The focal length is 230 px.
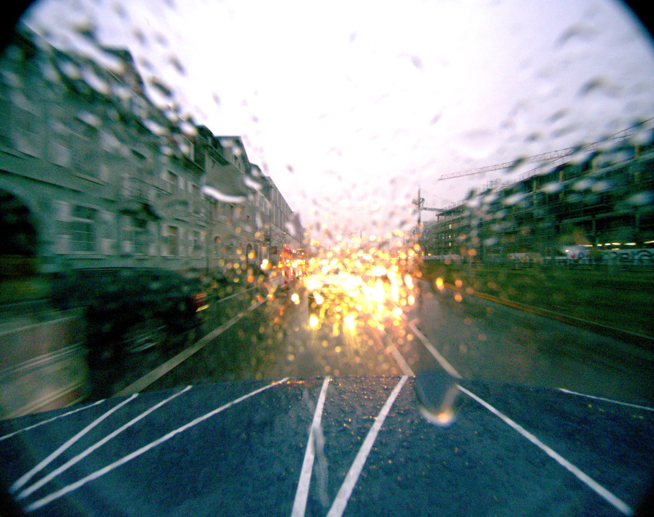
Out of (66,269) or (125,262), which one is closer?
(66,269)

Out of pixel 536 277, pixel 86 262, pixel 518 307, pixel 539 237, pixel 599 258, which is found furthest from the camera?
pixel 539 237

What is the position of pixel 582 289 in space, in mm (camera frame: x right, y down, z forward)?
(15256, 1723, 13795)

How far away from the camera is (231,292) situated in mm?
12263

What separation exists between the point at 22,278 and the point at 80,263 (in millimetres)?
1724

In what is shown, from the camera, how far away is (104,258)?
33.8ft

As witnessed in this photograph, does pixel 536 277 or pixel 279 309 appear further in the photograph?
pixel 536 277

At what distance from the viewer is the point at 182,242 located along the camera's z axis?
15.9m

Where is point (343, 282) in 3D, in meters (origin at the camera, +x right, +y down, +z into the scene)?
(0.60, 0.85, 9.17)

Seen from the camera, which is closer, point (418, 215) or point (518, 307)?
point (518, 307)

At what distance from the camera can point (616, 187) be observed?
1713 inches

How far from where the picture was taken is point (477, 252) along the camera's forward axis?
6958cm

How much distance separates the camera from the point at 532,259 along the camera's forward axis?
4731 cm

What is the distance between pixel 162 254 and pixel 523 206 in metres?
75.8

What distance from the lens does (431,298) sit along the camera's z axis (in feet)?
32.6

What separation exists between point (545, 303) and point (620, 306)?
99.8 inches

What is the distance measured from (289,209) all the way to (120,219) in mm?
57399

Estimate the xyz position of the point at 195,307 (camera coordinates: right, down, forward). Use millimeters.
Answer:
(-2698, 940, 4654)

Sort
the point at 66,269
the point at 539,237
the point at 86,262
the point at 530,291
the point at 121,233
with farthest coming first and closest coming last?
the point at 539,237, the point at 530,291, the point at 121,233, the point at 86,262, the point at 66,269

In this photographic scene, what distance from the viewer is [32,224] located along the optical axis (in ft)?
25.9

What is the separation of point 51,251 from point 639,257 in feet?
172

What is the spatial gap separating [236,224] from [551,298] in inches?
1023

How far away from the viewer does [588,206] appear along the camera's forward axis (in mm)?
43234
